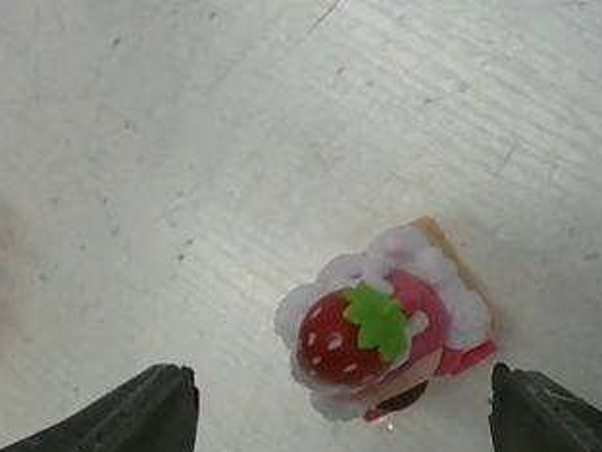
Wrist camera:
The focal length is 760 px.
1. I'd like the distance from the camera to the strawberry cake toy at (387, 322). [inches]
about 6.4 inches
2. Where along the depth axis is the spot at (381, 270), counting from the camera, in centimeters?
about 17.8 centimeters
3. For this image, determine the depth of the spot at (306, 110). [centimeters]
about 22.7 centimeters
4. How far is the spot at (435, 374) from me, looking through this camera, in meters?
about 0.193 meters
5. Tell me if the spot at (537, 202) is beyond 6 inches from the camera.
yes
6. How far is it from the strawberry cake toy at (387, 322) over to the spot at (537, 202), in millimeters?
about 71 millimeters
